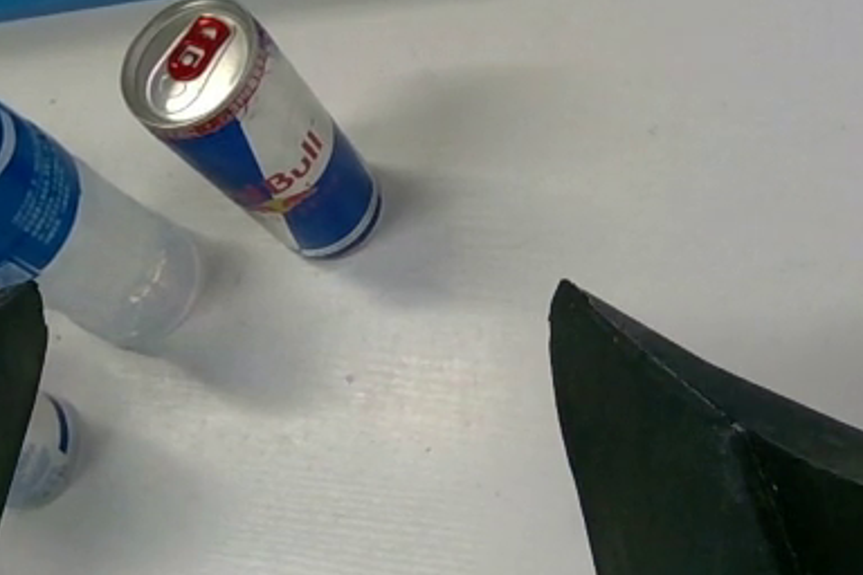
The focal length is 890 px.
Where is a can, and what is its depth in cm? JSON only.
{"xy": [212, 88], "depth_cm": 28.8}
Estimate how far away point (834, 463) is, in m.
0.075
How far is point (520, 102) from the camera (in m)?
0.392
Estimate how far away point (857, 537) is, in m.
0.062
